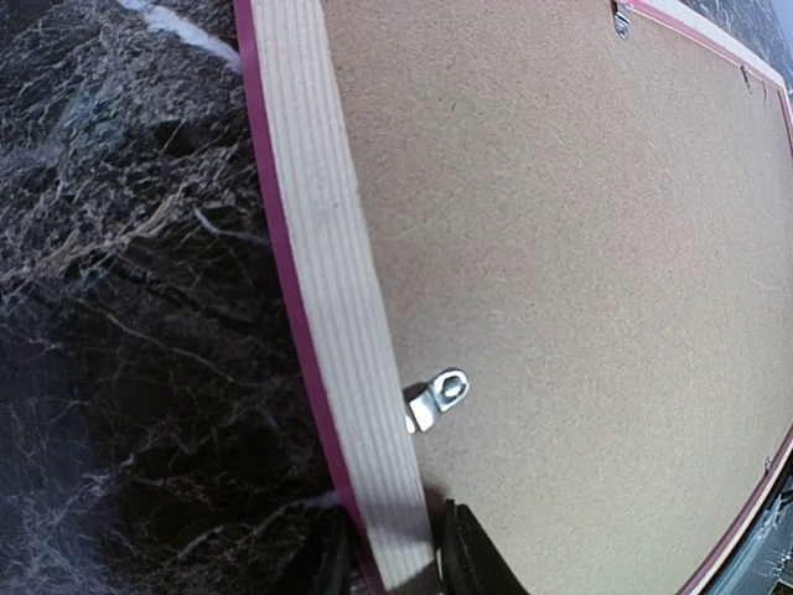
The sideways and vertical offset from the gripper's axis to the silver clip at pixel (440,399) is 0.4 inches right and 1.1 inches up.
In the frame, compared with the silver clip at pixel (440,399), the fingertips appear lower.
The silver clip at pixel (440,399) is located 1.3 inches from the end effector's fingertips.
